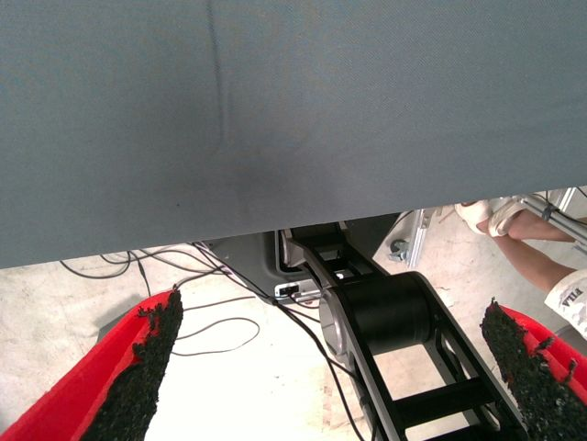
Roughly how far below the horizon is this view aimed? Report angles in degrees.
56 deg
